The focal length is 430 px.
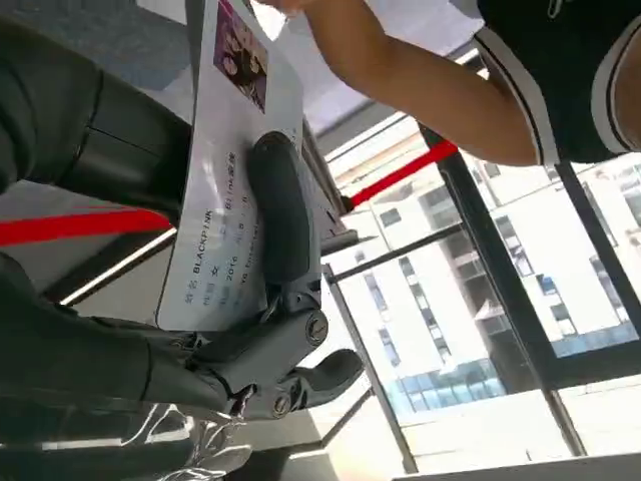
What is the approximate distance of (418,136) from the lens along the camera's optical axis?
3.536 m

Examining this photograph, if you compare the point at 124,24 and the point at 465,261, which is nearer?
the point at 124,24

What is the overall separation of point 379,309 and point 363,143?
1.400 m

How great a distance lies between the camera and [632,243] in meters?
2.779

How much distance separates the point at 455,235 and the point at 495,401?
128.3 cm

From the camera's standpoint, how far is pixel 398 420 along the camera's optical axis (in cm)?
366.9

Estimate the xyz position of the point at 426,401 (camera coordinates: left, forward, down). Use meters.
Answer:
(-0.851, 3.568, 1.308)

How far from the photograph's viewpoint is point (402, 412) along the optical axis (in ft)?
11.990

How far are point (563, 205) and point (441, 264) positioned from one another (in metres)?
0.938

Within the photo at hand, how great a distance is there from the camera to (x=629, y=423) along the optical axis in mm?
2896

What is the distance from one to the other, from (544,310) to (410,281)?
981mm

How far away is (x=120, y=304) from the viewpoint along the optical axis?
367.5 centimetres

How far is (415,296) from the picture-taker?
3.583 metres

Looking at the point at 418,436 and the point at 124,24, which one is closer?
the point at 124,24

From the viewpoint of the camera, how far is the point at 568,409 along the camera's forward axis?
304.6cm

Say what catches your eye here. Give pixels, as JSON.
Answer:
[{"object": "white card", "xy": [226, 150]}]

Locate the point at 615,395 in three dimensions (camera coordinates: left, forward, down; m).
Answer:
(-1.911, 2.926, 1.009)
